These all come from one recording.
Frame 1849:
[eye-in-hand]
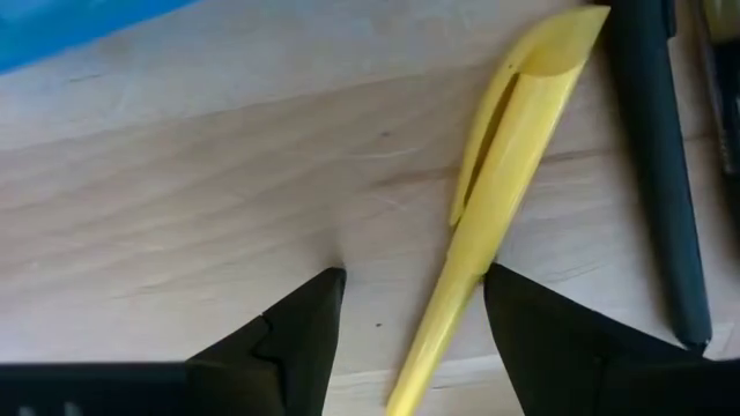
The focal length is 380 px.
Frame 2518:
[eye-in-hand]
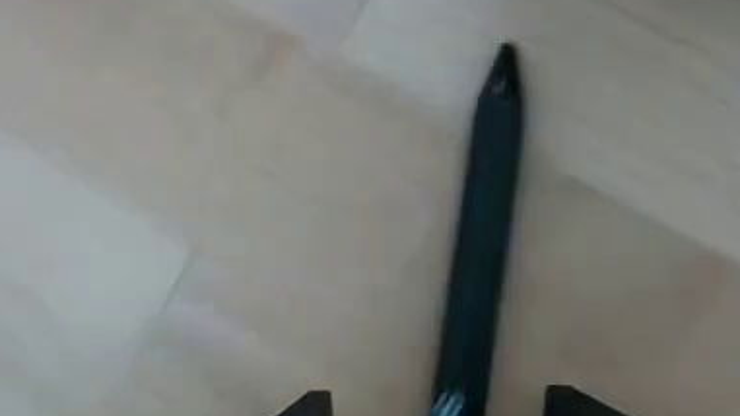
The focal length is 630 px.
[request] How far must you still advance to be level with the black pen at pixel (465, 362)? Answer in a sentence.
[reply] Only counting the approach direction, the black pen at pixel (465, 362) is forward of the fingertip plane by 1.1 cm.
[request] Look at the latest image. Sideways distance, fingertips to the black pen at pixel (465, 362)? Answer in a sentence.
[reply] Laterally, the black pen at pixel (465, 362) lies away from the gripper tips by 0.7 cm to the right.
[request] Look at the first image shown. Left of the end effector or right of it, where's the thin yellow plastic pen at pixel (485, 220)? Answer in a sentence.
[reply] Aligning the TCP with the thin yellow plastic pen at pixel (485, 220) requires a shift to the right.
